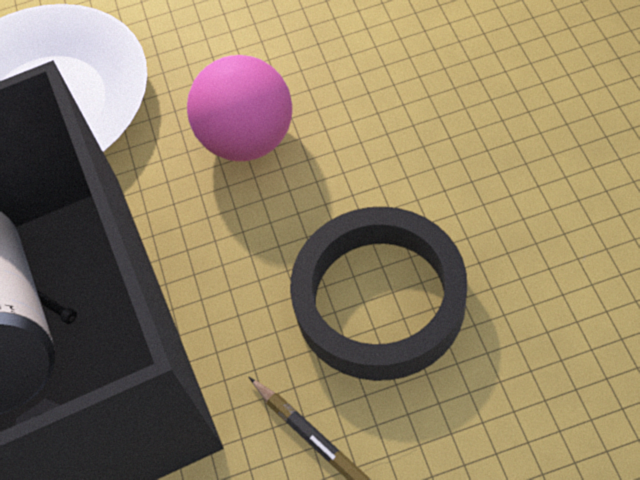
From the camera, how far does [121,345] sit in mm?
536

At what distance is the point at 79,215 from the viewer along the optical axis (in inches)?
23.01

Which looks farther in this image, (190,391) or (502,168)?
(502,168)

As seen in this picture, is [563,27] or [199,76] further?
[563,27]

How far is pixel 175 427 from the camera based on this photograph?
450mm

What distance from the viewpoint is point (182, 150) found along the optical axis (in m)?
0.605

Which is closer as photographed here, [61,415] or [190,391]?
[61,415]

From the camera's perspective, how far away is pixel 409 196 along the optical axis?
57.0 centimetres

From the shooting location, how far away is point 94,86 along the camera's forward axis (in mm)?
635

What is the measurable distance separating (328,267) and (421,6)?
218 mm

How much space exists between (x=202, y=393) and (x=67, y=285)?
0.375 feet

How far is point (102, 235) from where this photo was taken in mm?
575

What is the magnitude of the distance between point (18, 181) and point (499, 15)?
0.342 metres

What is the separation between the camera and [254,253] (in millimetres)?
561

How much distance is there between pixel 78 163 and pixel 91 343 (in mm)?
112

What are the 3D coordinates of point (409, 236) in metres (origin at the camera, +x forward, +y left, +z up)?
(0.536, -0.053, 0.002)

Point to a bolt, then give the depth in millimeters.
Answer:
(58, 309), 544 millimeters

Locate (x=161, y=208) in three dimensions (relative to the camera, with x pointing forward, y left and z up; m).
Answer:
(0.584, 0.102, 0.020)
